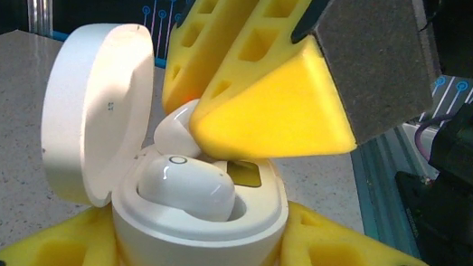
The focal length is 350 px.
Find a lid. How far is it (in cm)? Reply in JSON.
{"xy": [79, 97], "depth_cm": 6.0}
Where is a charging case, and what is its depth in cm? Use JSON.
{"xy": [185, 256], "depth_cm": 6.3}
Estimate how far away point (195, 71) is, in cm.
10.9
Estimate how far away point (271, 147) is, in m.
0.090
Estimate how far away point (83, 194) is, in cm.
6.6
